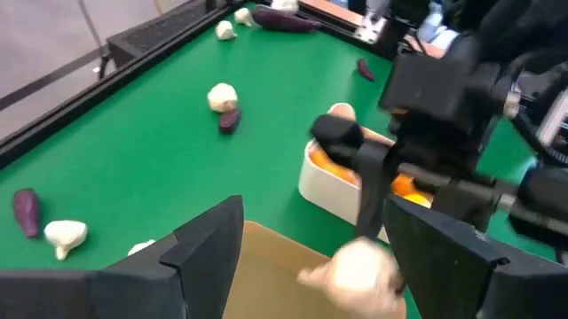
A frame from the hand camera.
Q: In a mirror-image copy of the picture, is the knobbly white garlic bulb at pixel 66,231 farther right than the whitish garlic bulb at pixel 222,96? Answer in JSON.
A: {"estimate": "yes"}
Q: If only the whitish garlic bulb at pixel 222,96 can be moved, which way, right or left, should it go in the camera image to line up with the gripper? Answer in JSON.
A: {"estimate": "right"}
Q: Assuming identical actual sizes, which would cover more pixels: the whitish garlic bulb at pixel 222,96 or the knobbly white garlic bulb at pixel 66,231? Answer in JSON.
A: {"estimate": "the knobbly white garlic bulb"}
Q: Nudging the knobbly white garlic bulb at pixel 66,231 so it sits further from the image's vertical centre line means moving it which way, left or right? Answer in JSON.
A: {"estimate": "left"}
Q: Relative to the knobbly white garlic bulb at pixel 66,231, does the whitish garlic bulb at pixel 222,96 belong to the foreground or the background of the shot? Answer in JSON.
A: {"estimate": "the background"}
